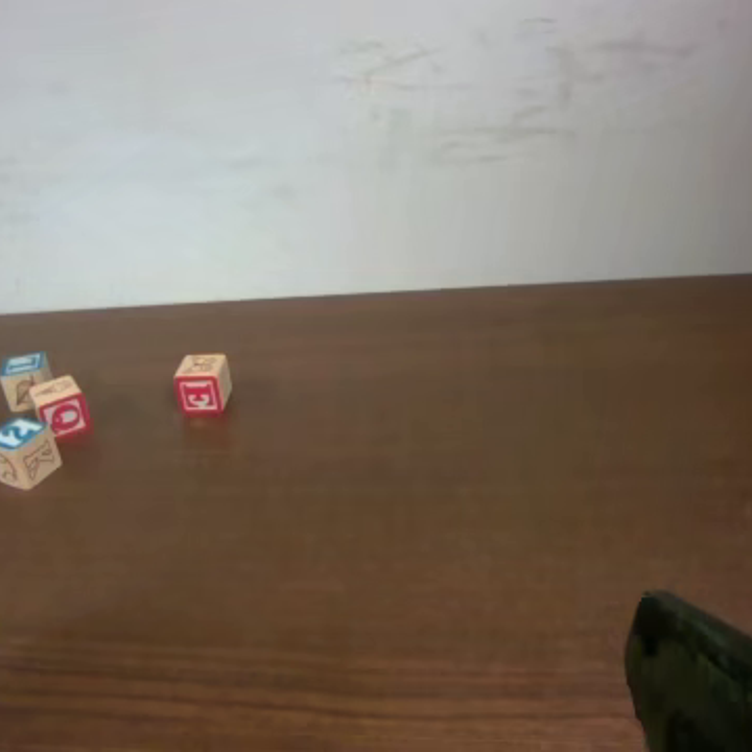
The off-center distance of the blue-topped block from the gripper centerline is 6.6 inches to the left.
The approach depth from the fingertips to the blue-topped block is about 10.9 inches.
